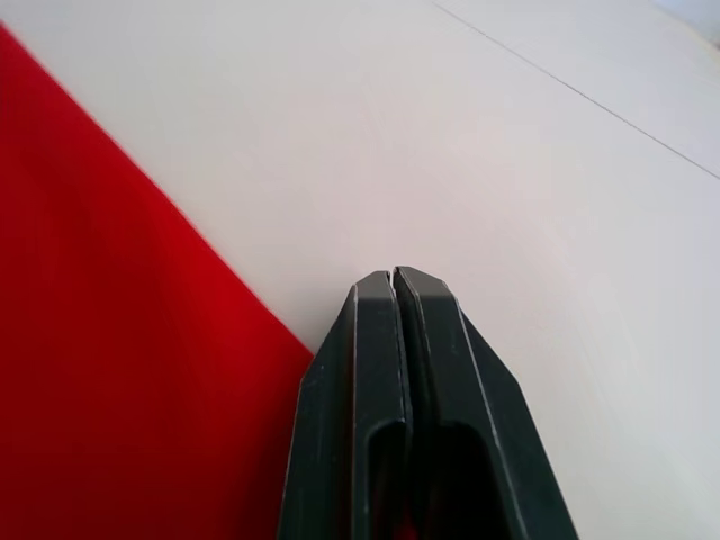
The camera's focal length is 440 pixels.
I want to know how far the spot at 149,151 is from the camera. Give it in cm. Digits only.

11.8

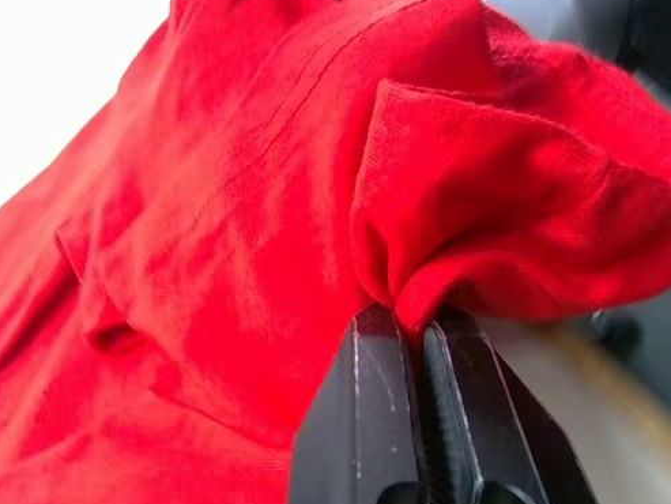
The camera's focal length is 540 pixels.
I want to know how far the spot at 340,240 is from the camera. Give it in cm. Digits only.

9.8

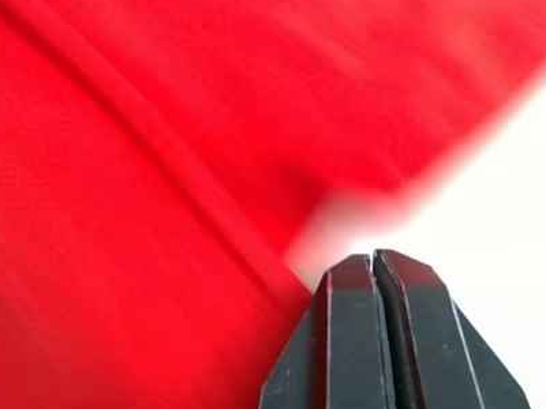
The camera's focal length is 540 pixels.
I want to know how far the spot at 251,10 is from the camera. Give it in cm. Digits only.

12.1

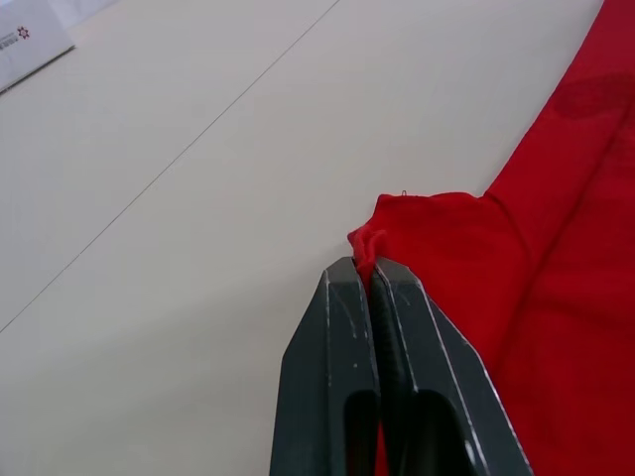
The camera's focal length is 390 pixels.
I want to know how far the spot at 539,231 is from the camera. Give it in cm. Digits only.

12.9

